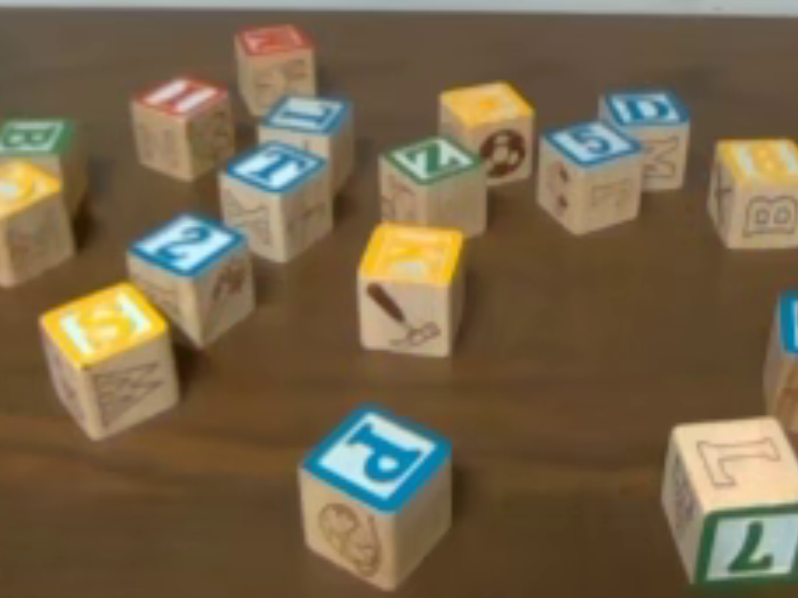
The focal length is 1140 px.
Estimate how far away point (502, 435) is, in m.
0.34
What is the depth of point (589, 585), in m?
0.29
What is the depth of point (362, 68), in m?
0.56
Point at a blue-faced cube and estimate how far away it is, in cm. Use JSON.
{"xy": [376, 470], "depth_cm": 28.8}
